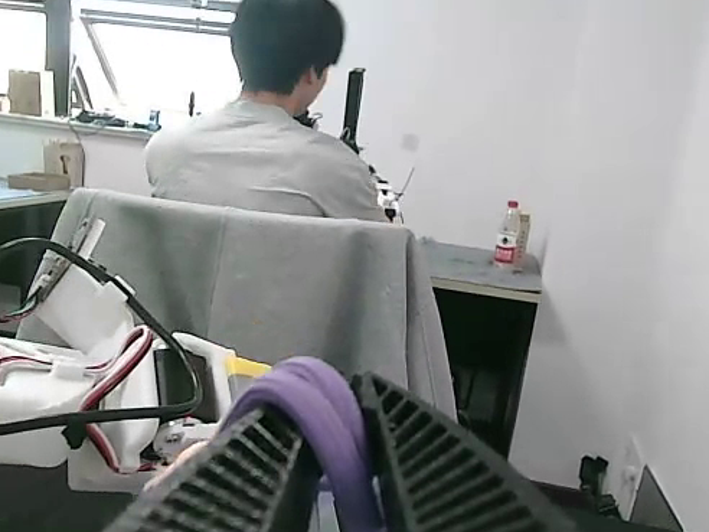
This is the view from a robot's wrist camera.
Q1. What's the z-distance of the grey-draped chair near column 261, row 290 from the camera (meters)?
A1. about 0.857m

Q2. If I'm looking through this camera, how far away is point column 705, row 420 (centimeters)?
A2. about 119.6cm

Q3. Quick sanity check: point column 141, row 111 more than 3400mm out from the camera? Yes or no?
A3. no

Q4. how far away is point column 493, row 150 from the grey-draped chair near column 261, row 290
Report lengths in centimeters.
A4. about 137.3cm

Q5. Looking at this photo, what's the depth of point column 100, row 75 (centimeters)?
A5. about 239.0cm

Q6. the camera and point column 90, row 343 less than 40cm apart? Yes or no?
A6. yes

